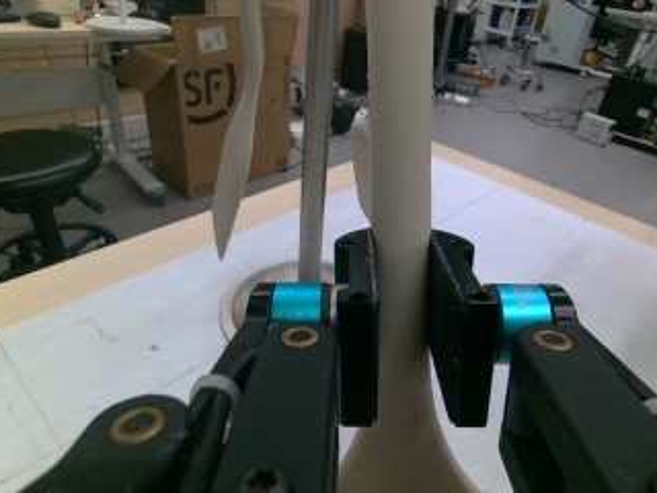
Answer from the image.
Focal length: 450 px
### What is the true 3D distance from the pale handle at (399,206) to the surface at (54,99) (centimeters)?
205

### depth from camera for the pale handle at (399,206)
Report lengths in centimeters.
9

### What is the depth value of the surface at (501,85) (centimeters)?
384

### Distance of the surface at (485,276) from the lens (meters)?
0.45

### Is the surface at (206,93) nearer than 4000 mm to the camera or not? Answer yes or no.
Yes

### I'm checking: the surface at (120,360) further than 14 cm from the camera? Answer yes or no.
Yes

